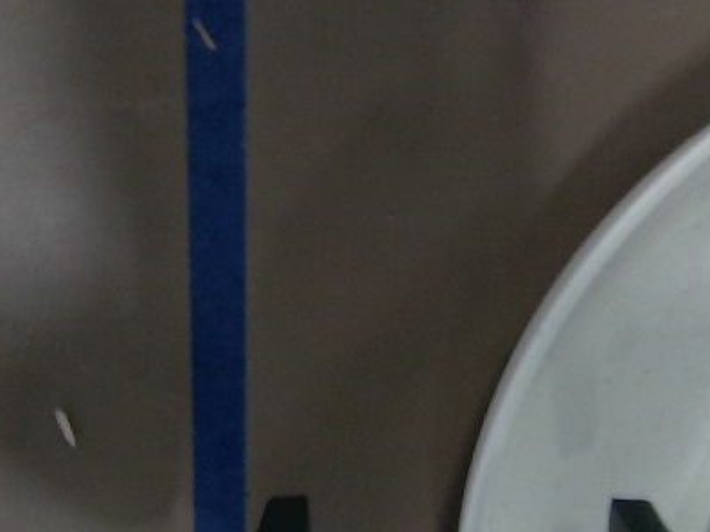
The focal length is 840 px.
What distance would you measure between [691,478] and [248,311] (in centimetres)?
11.4

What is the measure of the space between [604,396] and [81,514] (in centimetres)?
11.4

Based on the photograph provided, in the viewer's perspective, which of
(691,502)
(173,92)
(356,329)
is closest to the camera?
(173,92)

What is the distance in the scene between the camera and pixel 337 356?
6.82 inches

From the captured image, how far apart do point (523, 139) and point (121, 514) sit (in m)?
0.112

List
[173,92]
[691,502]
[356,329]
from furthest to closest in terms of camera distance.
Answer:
[691,502] → [356,329] → [173,92]

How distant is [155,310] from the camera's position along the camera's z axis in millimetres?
161

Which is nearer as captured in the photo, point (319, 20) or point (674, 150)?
point (319, 20)

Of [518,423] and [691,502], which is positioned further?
[691,502]

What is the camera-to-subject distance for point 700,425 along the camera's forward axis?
0.196 m

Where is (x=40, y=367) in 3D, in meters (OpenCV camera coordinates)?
(-0.059, 0.019, 0.159)

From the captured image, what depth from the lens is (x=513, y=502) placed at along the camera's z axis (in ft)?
0.601

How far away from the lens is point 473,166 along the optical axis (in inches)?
6.62

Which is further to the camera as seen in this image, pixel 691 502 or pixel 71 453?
pixel 691 502

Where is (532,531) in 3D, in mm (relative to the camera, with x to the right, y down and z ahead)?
(40, 60, 187)

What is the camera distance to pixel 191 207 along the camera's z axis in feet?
0.515

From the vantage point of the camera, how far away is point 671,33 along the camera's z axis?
0.559 ft

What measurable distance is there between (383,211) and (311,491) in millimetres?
63

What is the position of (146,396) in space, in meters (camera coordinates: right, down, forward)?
(-0.041, 0.025, 0.166)

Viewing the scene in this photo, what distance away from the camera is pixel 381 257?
0.169 metres

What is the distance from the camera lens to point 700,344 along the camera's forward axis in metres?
0.190

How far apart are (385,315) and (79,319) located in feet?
0.195

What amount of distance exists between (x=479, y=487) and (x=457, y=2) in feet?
0.319
